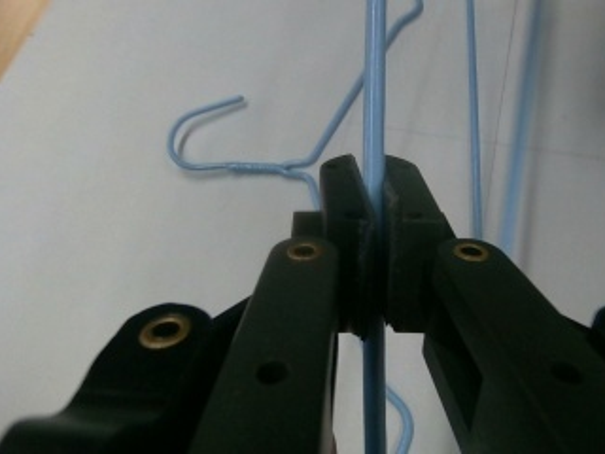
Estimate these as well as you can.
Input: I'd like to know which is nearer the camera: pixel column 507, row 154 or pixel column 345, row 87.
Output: pixel column 507, row 154
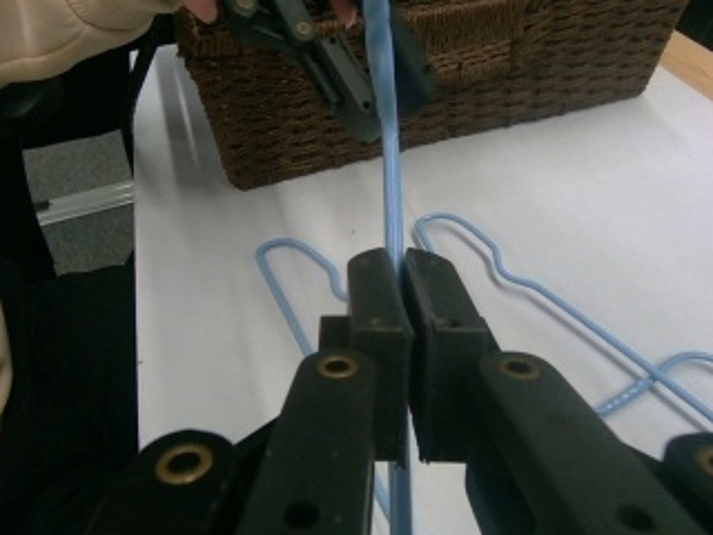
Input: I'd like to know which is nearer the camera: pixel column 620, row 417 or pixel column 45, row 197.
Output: pixel column 620, row 417
